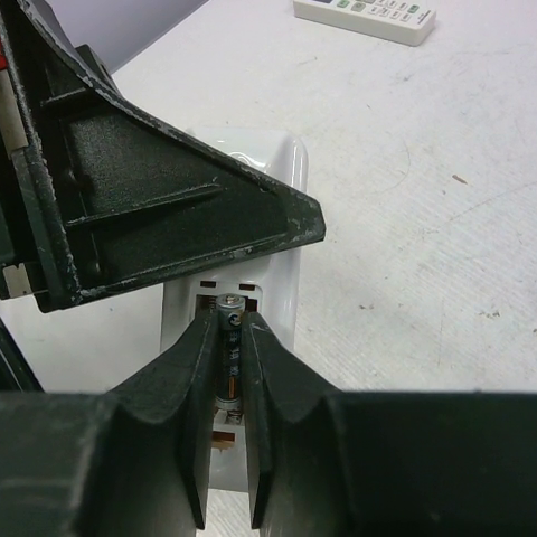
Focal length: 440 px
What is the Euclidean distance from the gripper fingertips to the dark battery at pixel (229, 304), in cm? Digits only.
0.7
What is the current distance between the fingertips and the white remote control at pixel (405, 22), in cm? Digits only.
39.5
